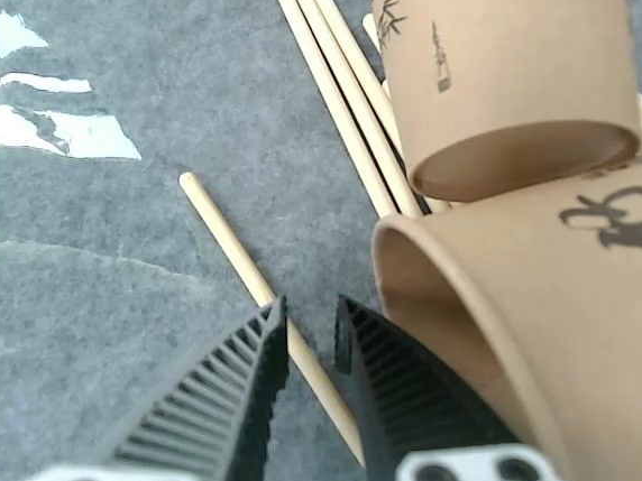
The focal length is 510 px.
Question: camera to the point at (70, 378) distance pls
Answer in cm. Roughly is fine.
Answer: Roughly 15cm.

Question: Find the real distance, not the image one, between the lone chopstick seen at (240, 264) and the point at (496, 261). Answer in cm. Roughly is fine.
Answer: Somewhere around 9cm.

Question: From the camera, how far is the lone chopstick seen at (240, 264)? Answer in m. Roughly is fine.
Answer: About 0.15m.

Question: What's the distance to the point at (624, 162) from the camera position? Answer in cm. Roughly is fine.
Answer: Somewhere near 12cm.

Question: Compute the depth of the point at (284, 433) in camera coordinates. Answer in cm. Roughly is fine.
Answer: It's roughly 14cm from the lens.

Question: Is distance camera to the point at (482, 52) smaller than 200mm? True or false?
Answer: true

